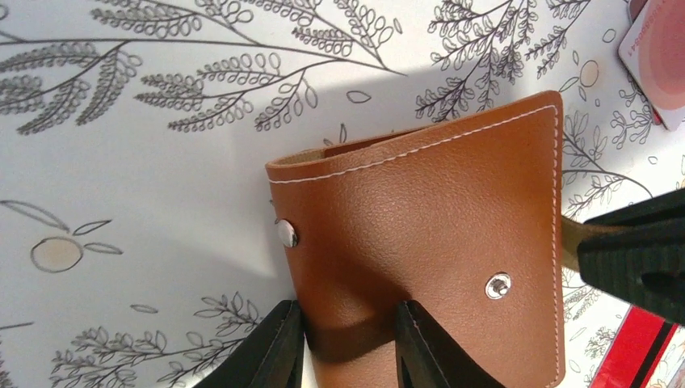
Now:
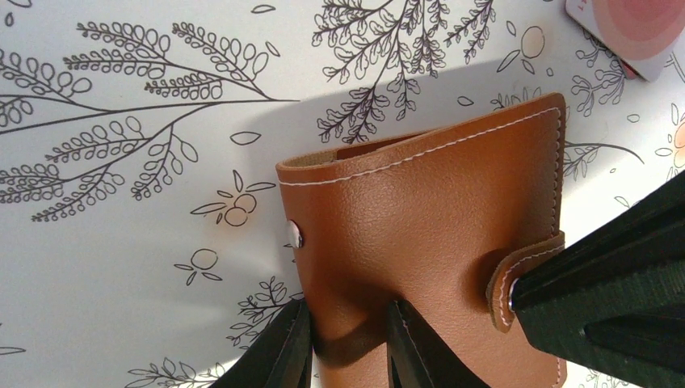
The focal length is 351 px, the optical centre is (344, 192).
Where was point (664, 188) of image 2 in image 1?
moved
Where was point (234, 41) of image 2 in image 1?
[371, 11]
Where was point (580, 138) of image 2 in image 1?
[610, 167]
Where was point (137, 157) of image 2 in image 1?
[269, 91]
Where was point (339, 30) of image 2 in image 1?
[450, 24]
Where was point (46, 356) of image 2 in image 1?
[138, 263]
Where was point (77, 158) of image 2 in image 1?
[222, 79]
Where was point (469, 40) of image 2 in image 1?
[543, 59]
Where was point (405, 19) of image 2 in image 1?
[500, 29]
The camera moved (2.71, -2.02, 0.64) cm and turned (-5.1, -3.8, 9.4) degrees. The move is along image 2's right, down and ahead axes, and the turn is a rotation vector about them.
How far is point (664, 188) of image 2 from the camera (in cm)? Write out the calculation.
In image 1: it moved, so can't triangulate
Estimated depth ~ 8.2 cm
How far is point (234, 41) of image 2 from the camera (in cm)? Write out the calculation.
In image 1: (371, 11)
Lens distortion: small
Corrected for the turn = (371, 11) rotated by (5.1, 3.8, -9.4) degrees = (362, -36)
Disparity in x = 362 - 234 = 128 px
Pixels from centre = 362 - 344 = 18 px
Depth = (focal length * move right - pixels from centre * move ahead) / disparity = (351 * 2.71 - 18 * 0.64) / 128 = (951.21 - 11.52) / 128 = 939.69 / 128 = 7.3 cm
